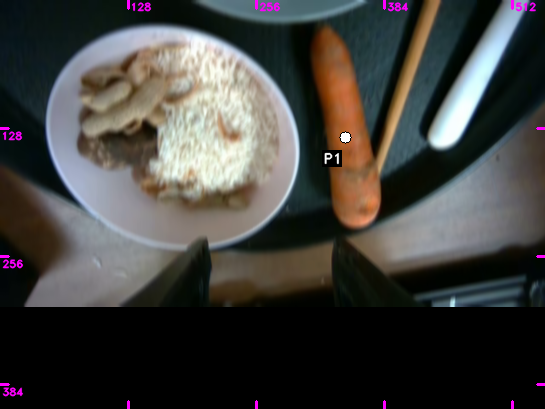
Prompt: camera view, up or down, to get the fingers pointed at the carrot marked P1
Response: up

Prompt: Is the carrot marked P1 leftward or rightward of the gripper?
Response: right

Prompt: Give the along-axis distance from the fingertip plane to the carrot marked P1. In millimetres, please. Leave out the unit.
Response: 77

